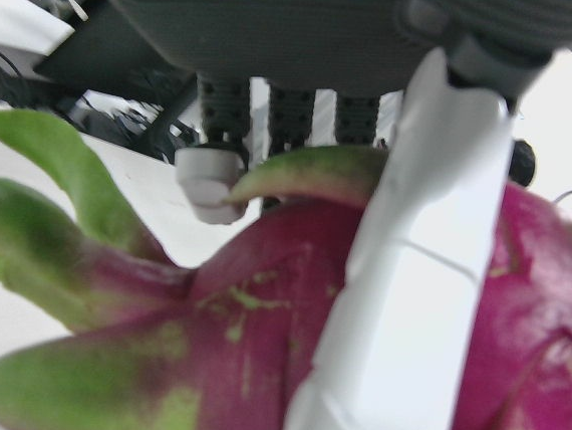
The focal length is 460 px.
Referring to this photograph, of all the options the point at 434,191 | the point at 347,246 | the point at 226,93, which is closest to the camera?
the point at 434,191

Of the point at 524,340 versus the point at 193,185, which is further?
the point at 193,185

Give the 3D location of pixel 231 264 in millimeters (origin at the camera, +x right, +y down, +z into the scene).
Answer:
(-12, 11, 100)

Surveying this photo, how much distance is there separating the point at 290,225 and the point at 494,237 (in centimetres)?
3.9

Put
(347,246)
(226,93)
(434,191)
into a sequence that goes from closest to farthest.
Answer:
(434,191), (347,246), (226,93)

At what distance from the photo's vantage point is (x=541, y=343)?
0.078 m

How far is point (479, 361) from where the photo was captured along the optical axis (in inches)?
3.00

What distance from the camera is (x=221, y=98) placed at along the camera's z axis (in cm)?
13.6

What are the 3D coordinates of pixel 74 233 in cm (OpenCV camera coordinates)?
(-5.4, 0.5, 12.0)

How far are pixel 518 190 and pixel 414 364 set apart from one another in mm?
50

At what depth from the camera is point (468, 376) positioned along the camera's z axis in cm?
7.6

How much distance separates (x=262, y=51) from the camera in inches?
3.47

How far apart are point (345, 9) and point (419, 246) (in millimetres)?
41

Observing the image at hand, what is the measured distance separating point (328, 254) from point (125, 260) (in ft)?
0.186

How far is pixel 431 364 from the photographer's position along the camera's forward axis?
6.3 centimetres

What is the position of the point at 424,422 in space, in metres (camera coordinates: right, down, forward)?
(0.019, 0.028, 0.062)

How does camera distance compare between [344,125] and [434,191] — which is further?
[344,125]

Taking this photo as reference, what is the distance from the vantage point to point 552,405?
0.076 metres

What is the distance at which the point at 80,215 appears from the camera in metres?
0.133

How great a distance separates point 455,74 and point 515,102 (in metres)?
0.011

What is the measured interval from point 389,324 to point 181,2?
0.201 ft

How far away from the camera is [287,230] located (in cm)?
9.5

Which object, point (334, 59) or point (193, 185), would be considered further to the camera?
point (193, 185)
